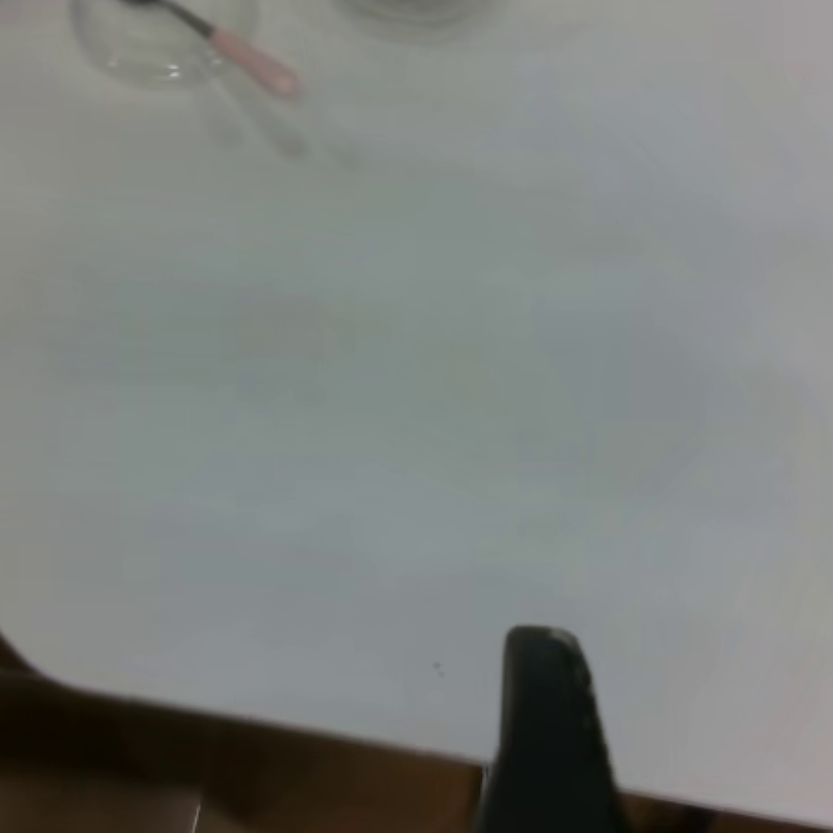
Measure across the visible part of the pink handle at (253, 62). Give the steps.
True size ~ 5.2 cm
Edges: (211, 34), (298, 92)
Apparent size = sqrt((298 - 211)**2 + (92 - 34)**2) = 105 px
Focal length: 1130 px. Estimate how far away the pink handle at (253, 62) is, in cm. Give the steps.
Distance from the camera = focal length * true size / apparent size = 1130 * 5.2 / 105 = 56.0 cm
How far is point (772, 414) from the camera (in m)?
0.484
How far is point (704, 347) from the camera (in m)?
0.494
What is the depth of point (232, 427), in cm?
47.6
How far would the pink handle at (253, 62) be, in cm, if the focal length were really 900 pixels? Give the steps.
Distance from the camera = focal length * true size / apparent size = 900 * 5.2 / 105 = 44.6 cm
